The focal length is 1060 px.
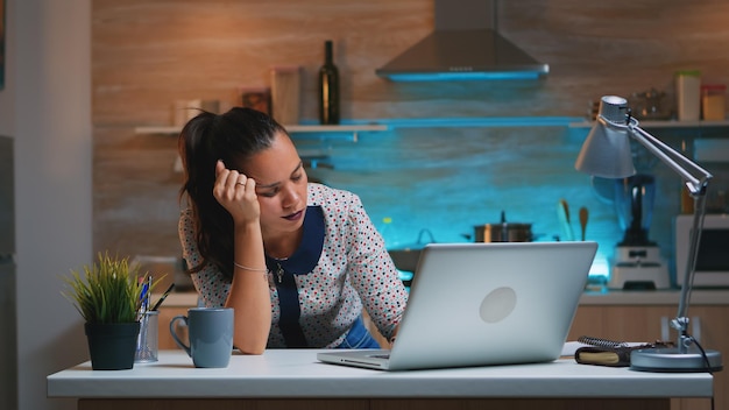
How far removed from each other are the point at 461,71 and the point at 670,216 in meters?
1.15

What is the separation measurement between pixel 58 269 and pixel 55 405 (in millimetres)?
589

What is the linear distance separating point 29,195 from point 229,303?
7.81ft

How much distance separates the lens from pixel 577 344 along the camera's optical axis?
2193 mm

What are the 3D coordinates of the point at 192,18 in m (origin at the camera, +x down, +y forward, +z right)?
(-0.87, 4.93, -0.80)

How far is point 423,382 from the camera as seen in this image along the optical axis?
1.68 metres

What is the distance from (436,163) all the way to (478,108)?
1.02 ft

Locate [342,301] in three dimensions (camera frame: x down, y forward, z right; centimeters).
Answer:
(23, 251, -5)

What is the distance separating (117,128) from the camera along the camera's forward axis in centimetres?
495

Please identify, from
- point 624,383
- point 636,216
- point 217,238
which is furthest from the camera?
point 636,216

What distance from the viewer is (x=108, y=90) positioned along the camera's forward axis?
195 inches

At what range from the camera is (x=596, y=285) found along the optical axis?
4.43 meters

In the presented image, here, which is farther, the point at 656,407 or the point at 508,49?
the point at 508,49

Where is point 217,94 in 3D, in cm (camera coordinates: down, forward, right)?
(-51, 489, -68)

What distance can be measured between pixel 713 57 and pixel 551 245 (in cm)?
325

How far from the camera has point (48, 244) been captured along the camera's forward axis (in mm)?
4500

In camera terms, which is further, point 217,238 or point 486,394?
point 217,238

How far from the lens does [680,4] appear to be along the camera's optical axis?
469 cm

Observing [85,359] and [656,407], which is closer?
[656,407]

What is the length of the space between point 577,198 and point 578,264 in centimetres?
300

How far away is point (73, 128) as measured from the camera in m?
4.82

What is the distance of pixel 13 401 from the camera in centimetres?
415

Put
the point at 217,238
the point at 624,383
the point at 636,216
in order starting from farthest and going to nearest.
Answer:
the point at 636,216 → the point at 217,238 → the point at 624,383
